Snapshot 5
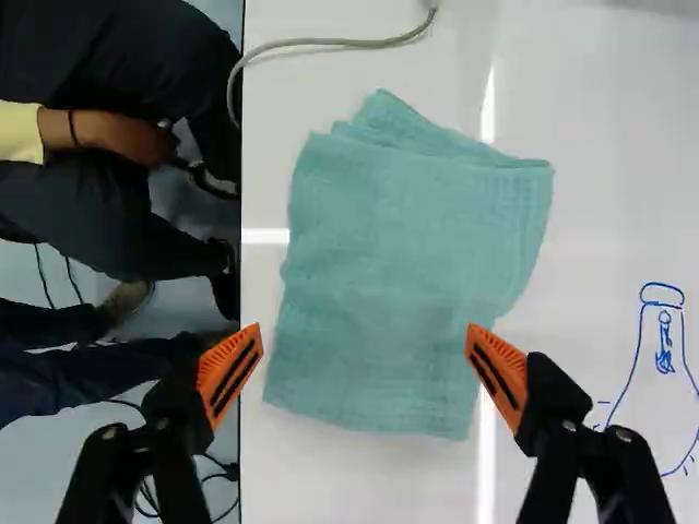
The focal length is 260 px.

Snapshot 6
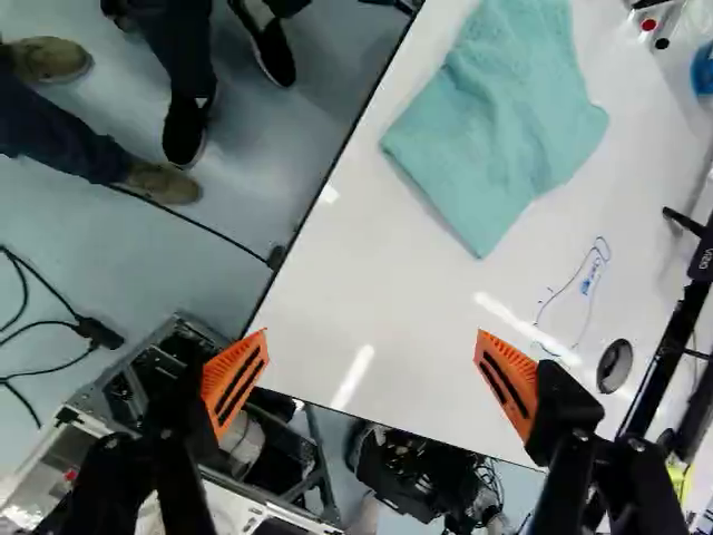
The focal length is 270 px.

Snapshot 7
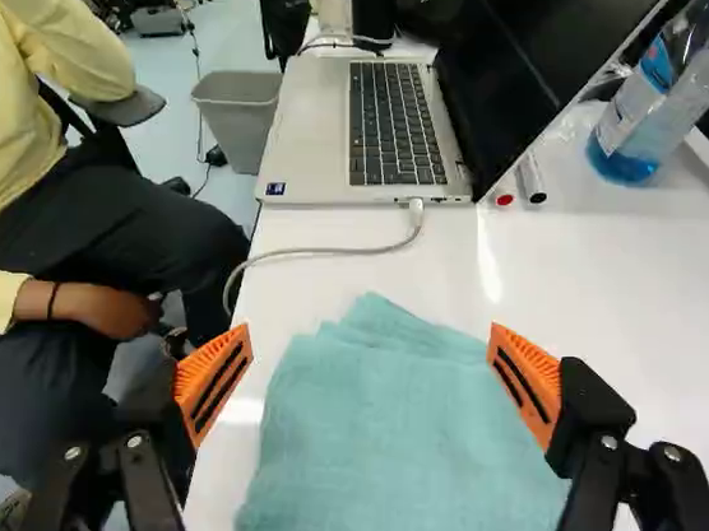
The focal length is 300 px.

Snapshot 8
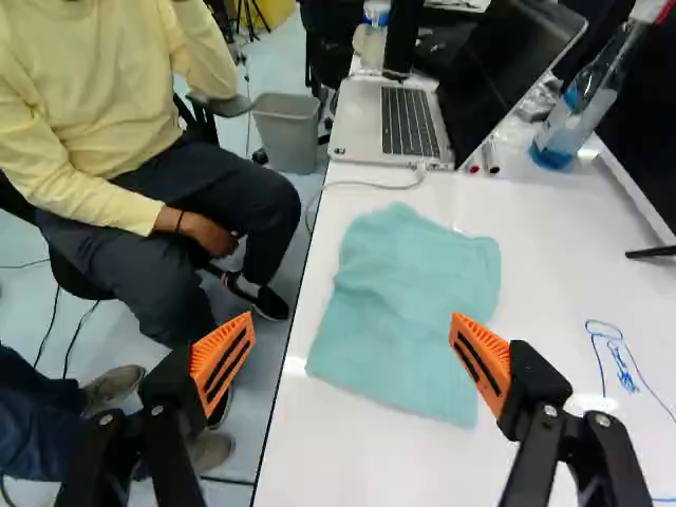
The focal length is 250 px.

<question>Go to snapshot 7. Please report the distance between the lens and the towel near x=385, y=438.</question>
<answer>The camera is 17.8 centimeters from the towel near x=385, y=438.</answer>
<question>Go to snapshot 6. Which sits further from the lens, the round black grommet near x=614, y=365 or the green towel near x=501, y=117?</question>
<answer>My answer is the round black grommet.</answer>
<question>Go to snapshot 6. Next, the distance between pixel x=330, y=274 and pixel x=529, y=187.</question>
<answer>Around 22.4 centimeters.</answer>
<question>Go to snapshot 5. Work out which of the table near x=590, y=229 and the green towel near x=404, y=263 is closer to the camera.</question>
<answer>Pretty sure it's the green towel.</answer>
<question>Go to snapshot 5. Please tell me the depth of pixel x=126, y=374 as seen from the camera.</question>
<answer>Looks like 63.4 centimeters.</answer>
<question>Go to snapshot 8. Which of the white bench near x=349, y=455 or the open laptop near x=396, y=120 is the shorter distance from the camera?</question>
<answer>The white bench is nearer the lens.</answer>
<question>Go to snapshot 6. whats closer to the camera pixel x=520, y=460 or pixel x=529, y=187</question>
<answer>Pixel x=529, y=187, it seems.</answer>
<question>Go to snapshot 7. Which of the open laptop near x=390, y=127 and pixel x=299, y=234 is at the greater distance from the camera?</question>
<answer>the open laptop near x=390, y=127</answer>
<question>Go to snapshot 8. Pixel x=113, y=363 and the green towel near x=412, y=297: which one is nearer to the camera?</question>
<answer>Going with the green towel near x=412, y=297.</answer>
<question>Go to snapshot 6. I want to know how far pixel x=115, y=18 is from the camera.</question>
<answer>Its depth is about 68.4 centimeters.</answer>
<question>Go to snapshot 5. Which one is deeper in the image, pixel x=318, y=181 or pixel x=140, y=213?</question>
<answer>That's pixel x=140, y=213.</answer>
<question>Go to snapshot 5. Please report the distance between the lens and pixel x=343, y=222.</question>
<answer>Roughly 19.0 centimeters.</answer>
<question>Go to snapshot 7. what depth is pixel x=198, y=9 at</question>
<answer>That's 270.3 centimeters.</answer>
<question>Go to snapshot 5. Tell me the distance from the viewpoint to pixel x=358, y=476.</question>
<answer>It's 20.4 centimeters away.</answer>
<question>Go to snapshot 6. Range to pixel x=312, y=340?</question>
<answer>Its depth is about 23.3 centimeters.</answer>
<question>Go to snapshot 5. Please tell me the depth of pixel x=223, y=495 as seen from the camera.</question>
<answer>96.9 centimeters or so.</answer>
